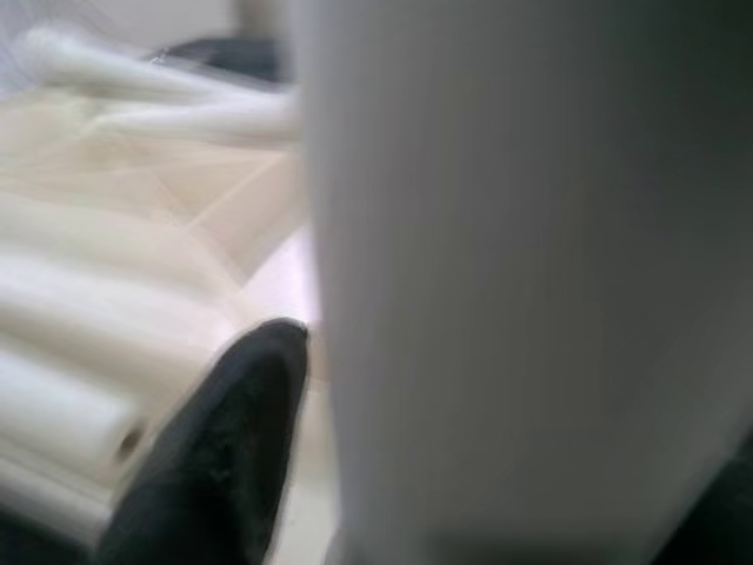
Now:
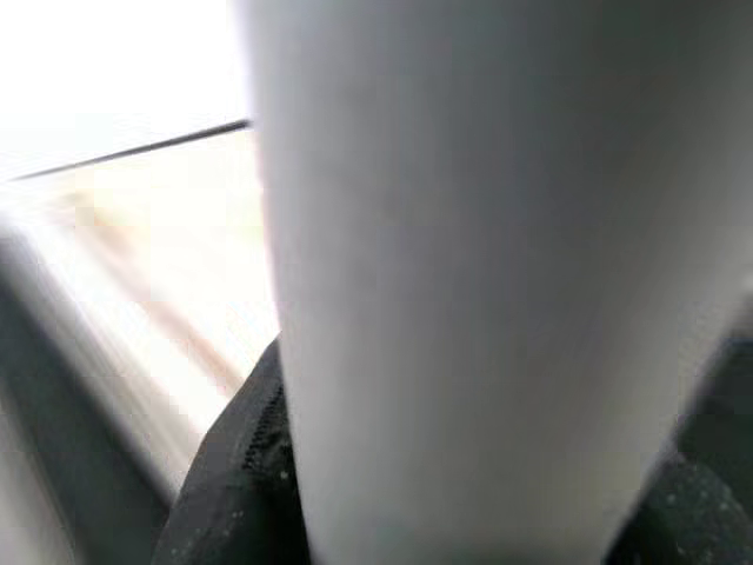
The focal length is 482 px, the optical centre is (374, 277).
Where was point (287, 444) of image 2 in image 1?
on the gripper
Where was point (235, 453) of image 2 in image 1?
moved
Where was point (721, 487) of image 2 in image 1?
out of view
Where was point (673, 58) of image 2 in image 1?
out of view
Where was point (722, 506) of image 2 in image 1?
out of view
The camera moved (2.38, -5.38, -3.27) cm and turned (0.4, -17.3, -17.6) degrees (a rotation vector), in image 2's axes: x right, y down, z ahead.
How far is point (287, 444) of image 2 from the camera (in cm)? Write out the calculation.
In image 1: it moves with the camera, so can't triangulate
Estimated depth: about 6.4 cm
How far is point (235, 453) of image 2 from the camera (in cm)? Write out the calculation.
In image 1: it moved, so can't triangulate
Estimated depth: about 6.2 cm
